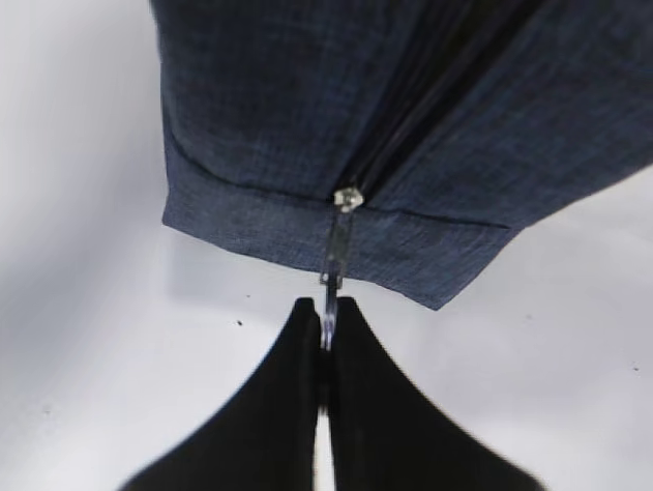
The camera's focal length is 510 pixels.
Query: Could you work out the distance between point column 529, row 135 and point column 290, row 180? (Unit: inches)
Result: Somewhere around 2.1 inches.
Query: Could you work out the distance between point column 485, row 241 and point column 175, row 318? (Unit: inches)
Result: Somewhere around 4.9 inches.
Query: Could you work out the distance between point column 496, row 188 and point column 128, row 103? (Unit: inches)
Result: Somewhere around 6.8 inches.
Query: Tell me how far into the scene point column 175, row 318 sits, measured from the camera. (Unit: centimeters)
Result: The depth is 20.2 centimeters.
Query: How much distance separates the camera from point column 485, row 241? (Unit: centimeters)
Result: About 14.0 centimeters from the camera.
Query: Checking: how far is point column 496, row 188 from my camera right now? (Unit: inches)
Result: Maybe 4.4 inches.
